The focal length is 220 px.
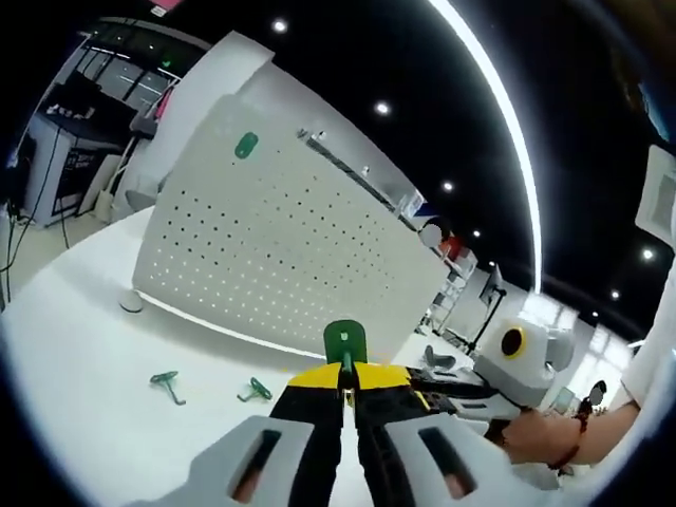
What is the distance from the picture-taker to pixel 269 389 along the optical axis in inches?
12.05

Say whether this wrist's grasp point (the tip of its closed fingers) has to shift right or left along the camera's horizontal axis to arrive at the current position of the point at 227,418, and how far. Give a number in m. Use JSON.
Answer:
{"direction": "left", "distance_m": 0.145}

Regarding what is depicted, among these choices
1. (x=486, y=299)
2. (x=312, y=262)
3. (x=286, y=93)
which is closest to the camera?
(x=312, y=262)

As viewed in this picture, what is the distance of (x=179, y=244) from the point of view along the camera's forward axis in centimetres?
28.6

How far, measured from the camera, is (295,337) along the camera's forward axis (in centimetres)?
44.9

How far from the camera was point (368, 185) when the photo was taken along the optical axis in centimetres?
264.6

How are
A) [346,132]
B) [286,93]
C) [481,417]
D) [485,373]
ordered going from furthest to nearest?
[346,132] > [286,93] > [485,373] > [481,417]

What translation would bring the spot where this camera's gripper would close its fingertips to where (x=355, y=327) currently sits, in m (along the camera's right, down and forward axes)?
(0.009, -0.010, 0.001)

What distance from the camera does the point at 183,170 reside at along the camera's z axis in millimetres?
253

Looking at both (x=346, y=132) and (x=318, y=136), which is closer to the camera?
(x=318, y=136)

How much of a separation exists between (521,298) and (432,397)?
6300 millimetres

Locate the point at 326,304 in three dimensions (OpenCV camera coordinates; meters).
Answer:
(-0.035, 0.095, 0.457)

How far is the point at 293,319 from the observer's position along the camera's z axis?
432 millimetres

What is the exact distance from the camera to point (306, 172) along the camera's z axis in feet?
1.144

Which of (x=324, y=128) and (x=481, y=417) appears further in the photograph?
(x=324, y=128)

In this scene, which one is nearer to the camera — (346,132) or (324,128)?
(324,128)

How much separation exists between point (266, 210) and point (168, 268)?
19.9cm

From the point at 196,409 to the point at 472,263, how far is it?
5.603 metres

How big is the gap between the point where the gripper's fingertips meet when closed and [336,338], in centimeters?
0.4

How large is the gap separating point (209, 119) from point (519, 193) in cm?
357.2

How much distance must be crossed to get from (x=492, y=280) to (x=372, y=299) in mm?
1844

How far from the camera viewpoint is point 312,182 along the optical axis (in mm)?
359

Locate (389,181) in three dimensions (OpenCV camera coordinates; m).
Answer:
(0.735, -1.258, 3.405)

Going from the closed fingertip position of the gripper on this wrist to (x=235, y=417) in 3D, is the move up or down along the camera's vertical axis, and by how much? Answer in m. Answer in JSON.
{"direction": "down", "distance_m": 0.156}

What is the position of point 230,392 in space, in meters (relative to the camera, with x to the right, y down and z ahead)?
(-0.162, 0.191, 0.248)

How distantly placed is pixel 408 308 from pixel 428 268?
12.4cm

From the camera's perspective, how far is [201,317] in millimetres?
339
